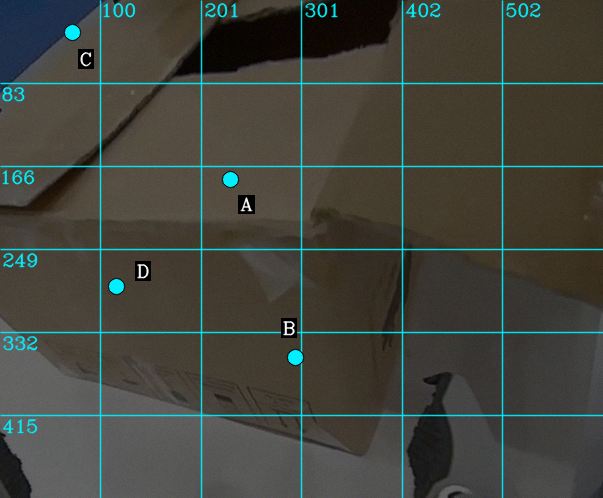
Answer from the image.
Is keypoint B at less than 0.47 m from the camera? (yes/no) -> yes
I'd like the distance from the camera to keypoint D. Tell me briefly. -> 0.194 m from the camera.
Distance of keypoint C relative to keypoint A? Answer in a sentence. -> My estimate is 3.936 m.
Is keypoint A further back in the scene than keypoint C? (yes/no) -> no
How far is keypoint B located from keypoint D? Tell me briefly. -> Around 0.085 m, point to point.
